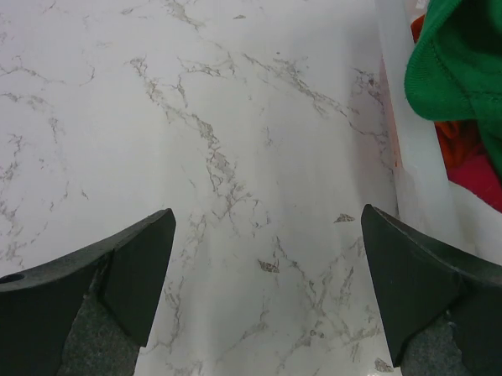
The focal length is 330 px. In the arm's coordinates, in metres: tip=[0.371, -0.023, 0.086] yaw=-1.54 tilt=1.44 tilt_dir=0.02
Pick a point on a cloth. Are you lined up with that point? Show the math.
Cloth: at (470, 70)
Going straight down, the gripper lands at: (263, 265)
Error right in the picture ≈ 0.066 m
Error up in the picture ≈ 0.024 m
Picture right, in the arm's axes = (cos(yaw), sin(yaw)) = (cos(-1.54), sin(-1.54)) = (0.031, -1.000)
Picture up, in the arm's axes = (-sin(yaw), cos(yaw)) = (1.000, 0.031)
Move = error right * picture right + error up * picture up = 0.066 * (0.031, -1.000) + 0.024 * (1.000, 0.031) = (0.026, -0.065) m
Goal = tip + move = (0.371, -0.023) + (0.026, -0.065) = (0.397, -0.088) m
Length of the move = sqrt(0.026^2 + (-0.065)^2) = 0.070 m
Lined up (within 0.02 m)? 0.070 >= 0.02, so no
